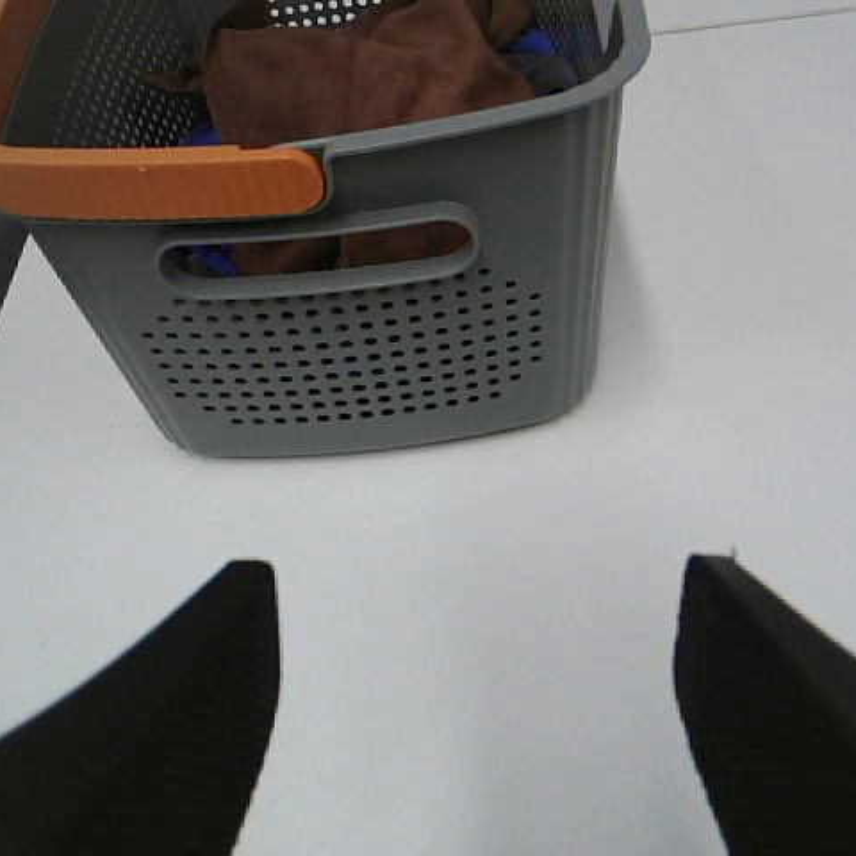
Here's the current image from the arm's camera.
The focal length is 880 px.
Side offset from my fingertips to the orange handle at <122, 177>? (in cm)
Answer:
11.4 cm left
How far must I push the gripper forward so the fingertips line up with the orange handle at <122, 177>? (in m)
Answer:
0.200 m
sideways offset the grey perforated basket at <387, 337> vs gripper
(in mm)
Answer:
33 mm left
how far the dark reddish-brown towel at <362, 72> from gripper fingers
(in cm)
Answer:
34.8 cm
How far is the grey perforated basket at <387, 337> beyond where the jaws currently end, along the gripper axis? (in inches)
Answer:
10.1 in
